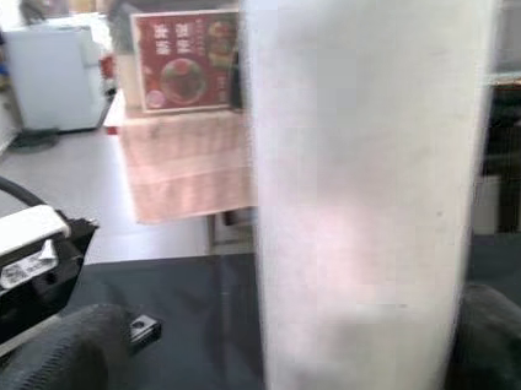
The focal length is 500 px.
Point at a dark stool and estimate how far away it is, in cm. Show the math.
Location: (513, 145)
Opposite edges: (497, 215), (515, 125)
Size in pixels = √((515 − 497)² + (215 − 125)²) = 92 px
Real size ≈ 15.1 cm
Depth = focal length × real size / size in pixels = 500 × 15.1 / 92 = 82.1 cm
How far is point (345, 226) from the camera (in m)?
0.065
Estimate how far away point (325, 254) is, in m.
0.068
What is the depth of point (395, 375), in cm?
7.6
